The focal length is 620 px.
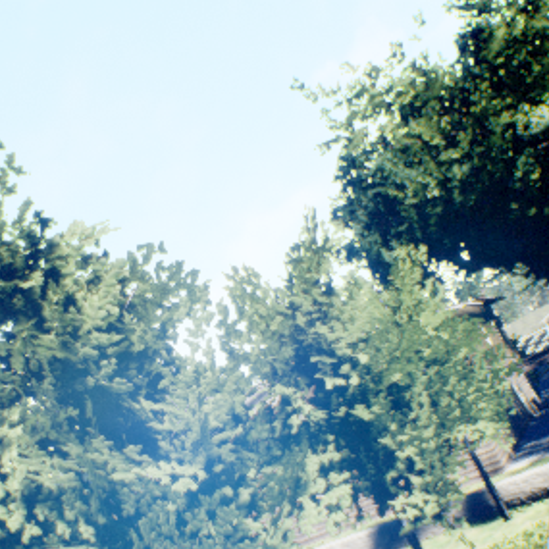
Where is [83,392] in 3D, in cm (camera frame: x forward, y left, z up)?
(607, 199, -123)

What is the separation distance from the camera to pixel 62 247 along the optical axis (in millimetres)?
6186

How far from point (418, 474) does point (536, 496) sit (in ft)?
27.3

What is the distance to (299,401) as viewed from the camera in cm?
1071

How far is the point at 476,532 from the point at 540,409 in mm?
17914

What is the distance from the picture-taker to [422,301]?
60.3 ft

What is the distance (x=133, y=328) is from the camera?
604 cm

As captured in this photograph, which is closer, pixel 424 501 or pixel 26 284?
pixel 26 284

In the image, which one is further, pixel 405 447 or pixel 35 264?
pixel 405 447

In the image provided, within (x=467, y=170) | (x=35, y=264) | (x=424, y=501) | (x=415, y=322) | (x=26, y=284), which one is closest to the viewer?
(x=26, y=284)

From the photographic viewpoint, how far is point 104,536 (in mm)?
5506

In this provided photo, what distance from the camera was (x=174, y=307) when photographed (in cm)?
655

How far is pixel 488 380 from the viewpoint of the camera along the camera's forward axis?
18.4 metres

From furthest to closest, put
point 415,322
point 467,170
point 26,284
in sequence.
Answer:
point 467,170, point 415,322, point 26,284

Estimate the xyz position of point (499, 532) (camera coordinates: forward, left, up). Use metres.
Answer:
(16.23, -5.81, -6.83)

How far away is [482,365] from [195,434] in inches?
549

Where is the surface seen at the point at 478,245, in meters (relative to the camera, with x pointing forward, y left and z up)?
(45.66, -13.63, 1.52)

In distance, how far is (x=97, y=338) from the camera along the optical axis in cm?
556

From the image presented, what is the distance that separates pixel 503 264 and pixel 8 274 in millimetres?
50992

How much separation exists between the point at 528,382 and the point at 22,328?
39.7 m

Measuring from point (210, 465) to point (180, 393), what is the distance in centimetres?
120

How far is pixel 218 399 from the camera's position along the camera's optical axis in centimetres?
540
